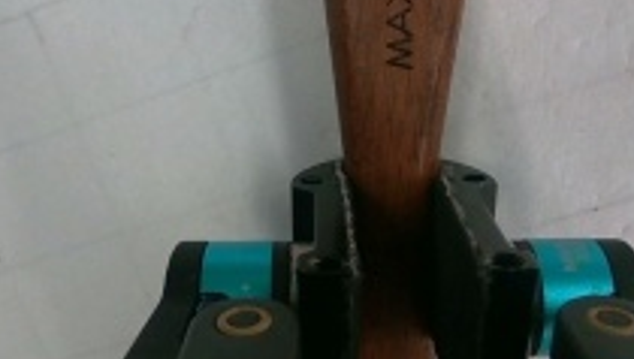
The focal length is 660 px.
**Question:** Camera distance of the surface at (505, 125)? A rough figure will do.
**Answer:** Approx. 4in

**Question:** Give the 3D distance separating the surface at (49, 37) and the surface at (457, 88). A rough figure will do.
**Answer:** Approx. 3in

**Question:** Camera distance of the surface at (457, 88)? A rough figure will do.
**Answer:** Approx. 4in

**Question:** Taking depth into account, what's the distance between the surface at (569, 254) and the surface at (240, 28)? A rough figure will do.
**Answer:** Approx. 2in

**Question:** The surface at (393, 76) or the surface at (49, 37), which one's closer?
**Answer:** The surface at (393, 76)

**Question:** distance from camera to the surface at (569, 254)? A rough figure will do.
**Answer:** Approx. 3in

